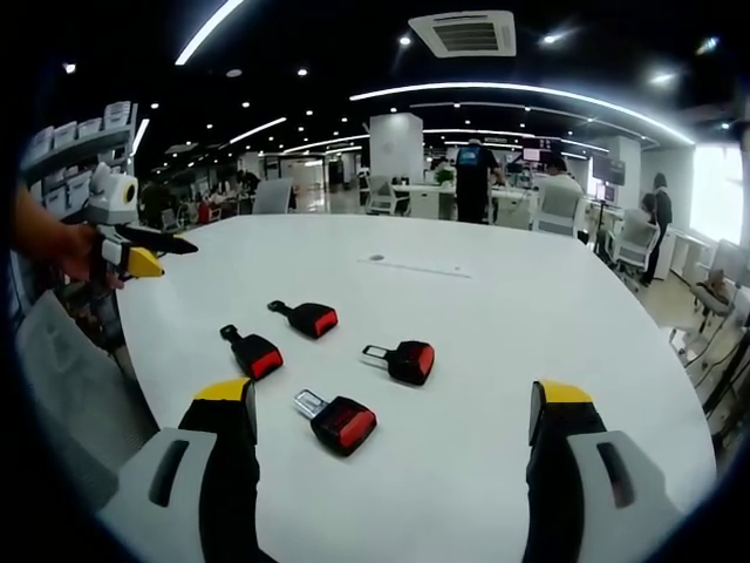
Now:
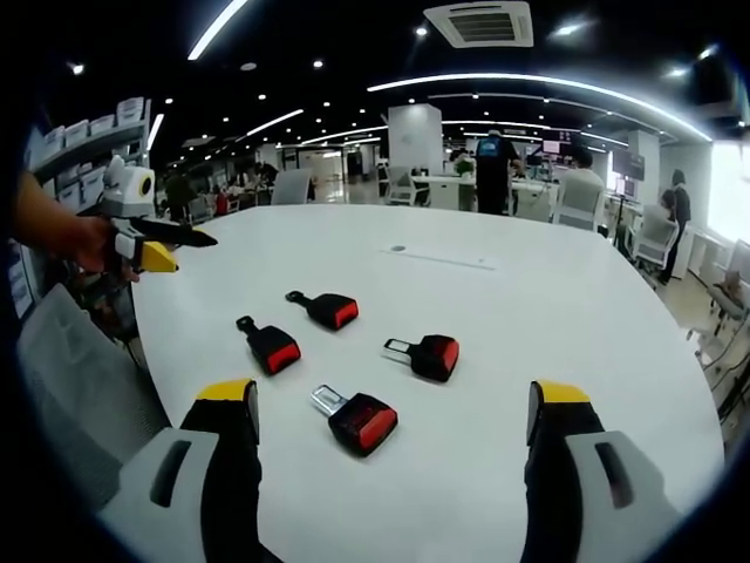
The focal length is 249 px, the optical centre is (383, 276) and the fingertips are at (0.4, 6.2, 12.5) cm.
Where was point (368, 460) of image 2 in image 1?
[349, 460]
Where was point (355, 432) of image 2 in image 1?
[336, 433]
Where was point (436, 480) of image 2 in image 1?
[415, 478]
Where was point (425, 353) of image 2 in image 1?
[402, 358]
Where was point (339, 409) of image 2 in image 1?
[320, 412]
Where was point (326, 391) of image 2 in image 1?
[308, 395]
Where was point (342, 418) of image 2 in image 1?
[324, 420]
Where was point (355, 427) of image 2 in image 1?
[336, 428]
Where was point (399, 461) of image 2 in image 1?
[379, 461]
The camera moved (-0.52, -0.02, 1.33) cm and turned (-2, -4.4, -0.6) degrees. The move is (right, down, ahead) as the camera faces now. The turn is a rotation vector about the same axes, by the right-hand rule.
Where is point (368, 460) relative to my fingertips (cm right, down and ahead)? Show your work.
Same point in image 1: (349, 460)
Lens distortion: too large to triangulate
Estimated depth ≈ 17.3 cm
Right of the camera ≈ -1.3 cm
Down from the camera ≈ 16.1 cm
From the fingertips = (right, down, depth) - fingertips = (-1.3, 16.1, 17.3) - (0.4, 6.2, 12.5) = (-1.7, 9.9, 4.8) cm
If I closed now, would that point be between the fingertips? no
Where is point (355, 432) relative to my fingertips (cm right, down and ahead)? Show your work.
Same point in image 1: (336, 433)
Lens distortion: too large to triangulate
Estimated depth ≈ 17.7 cm
Right of the camera ≈ -2.3 cm
Down from the camera ≈ 13.0 cm
From the fingertips = (right, down, depth) - fingertips = (-2.3, 13.0, 17.7) - (0.4, 6.2, 12.5) = (-2.7, 6.8, 5.2) cm
If I closed now, would that point be between the fingertips? no
